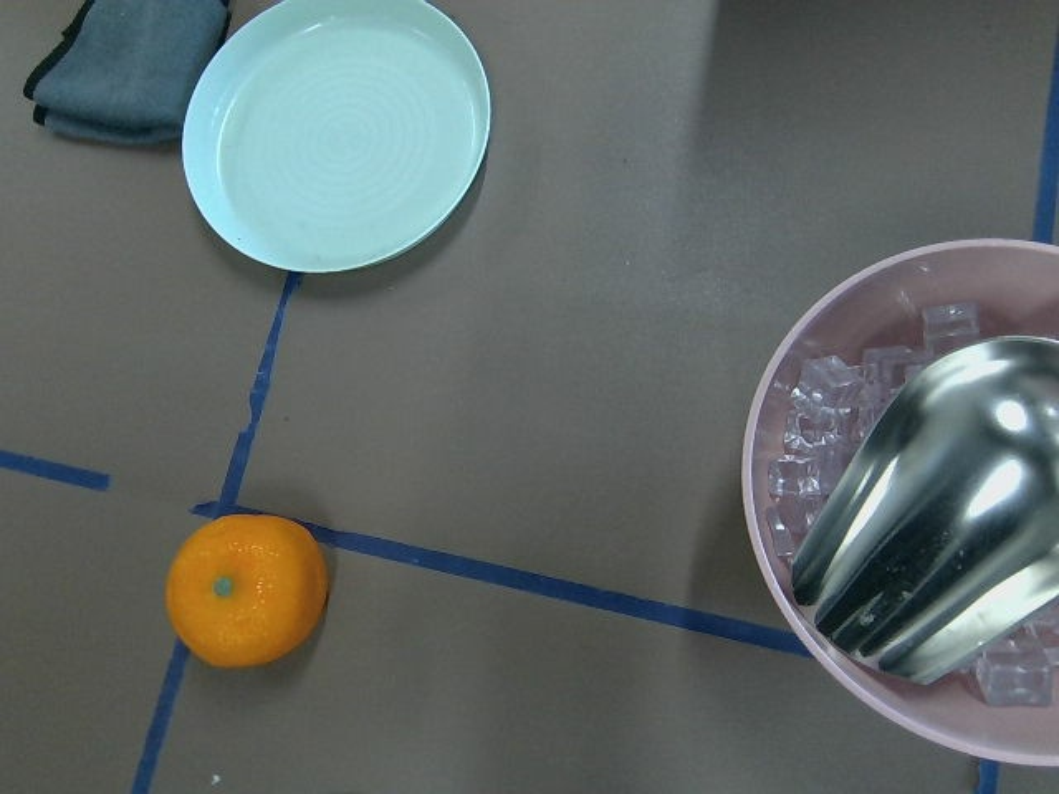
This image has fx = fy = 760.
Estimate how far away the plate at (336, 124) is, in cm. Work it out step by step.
Real size ~ 18.4 cm
Edges: (184, 136), (487, 136)
Size in the image = 487 - 184 = 303 px
Depth = focal length * real size / size in the image = 760 * 18.4 / 303 = 46.2 cm
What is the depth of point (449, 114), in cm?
45.9
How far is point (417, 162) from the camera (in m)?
0.454
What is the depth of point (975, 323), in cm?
35.1
